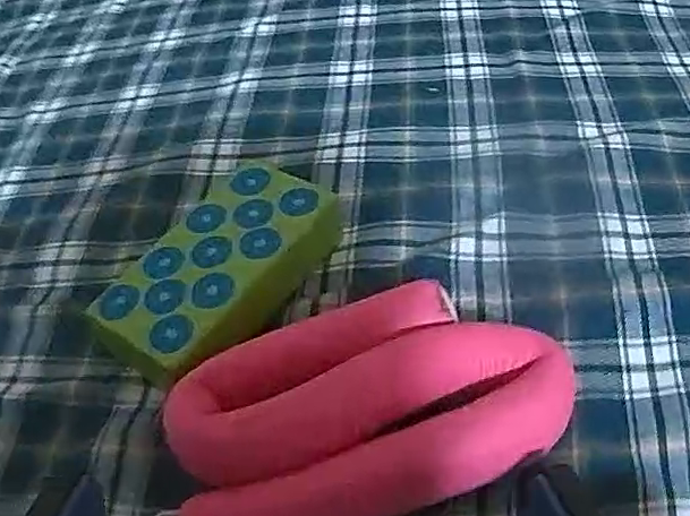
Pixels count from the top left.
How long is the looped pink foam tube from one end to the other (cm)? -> Approx. 7.4 cm.
